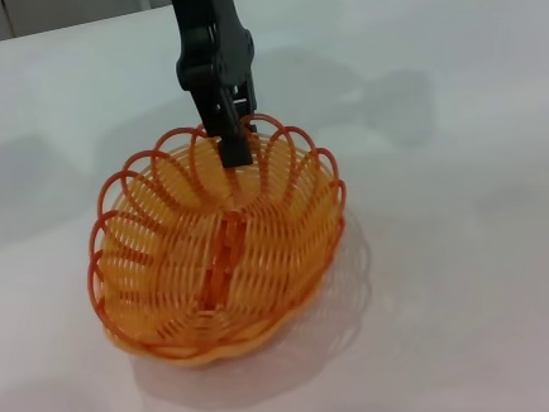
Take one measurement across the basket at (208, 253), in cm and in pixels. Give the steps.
Physical span ≈ 14.7 cm
Edges: (90, 265), (343, 218)
Apparent span = sqrt((343 - 90)^2 + (265 - 218)^2) = 257 px
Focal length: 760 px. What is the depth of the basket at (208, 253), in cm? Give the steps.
Depth = focal length * physical span / apparent span = 760 * 14.7 / 257 = 43.5 cm
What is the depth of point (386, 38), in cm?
69.1
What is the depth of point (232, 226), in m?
0.472
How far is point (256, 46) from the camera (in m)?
0.698
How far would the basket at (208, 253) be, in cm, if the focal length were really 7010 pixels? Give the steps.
Depth = focal length * physical span / apparent span = 7010 * 14.7 / 257 = 401.0 cm
